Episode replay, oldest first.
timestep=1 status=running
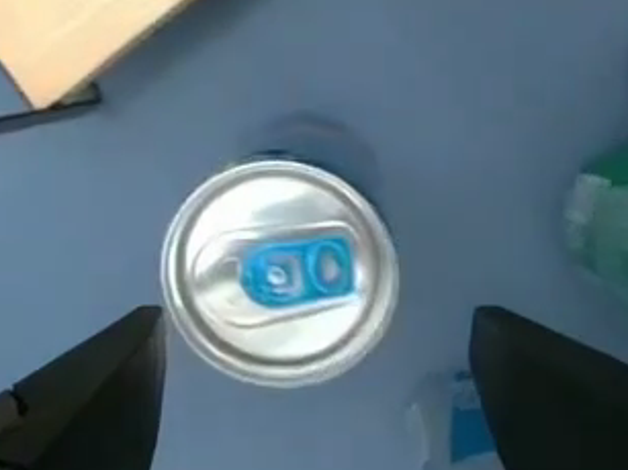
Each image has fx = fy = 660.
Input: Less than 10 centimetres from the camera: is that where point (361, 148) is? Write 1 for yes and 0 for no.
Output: 0
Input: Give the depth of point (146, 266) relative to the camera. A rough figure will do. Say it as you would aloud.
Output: Twenty-eight centimetres.
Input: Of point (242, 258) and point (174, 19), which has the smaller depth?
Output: Point (242, 258).
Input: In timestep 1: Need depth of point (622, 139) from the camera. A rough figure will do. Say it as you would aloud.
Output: Twenty-seven centimetres.
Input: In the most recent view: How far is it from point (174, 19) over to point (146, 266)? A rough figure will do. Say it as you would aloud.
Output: Ten centimetres.
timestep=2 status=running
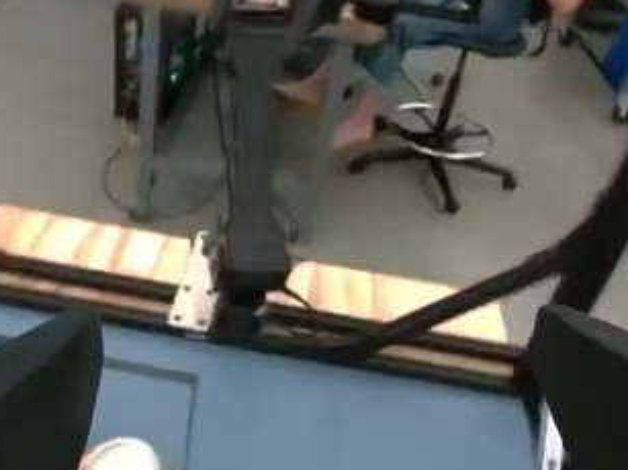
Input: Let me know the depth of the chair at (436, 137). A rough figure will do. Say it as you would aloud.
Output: Two hundred eighty-one centimetres.
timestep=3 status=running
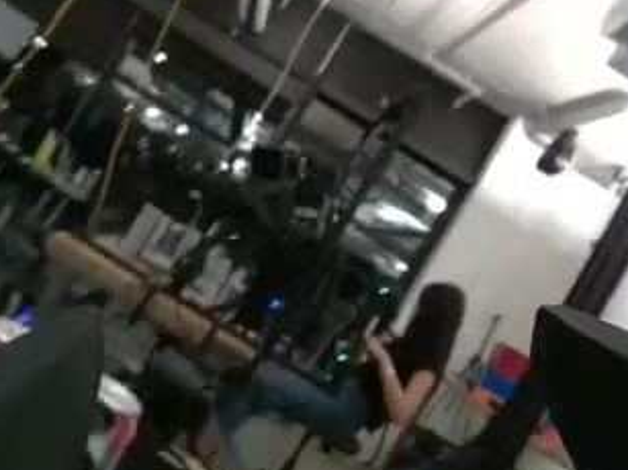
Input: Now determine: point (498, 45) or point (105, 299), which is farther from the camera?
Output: Point (498, 45).
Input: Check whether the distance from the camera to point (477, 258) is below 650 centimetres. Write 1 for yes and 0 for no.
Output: 1
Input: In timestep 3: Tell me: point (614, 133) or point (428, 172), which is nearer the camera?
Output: Point (614, 133).
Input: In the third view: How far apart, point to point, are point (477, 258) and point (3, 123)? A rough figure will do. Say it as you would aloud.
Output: Two hundred eighty-eight centimetres.
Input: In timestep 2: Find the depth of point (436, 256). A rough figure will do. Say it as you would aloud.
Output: Two hundred twenty-six centimetres.
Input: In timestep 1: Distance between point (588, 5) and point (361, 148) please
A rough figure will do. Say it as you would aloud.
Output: Ten centimetres.
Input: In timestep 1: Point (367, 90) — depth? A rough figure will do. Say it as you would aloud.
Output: Twenty-six centimetres.
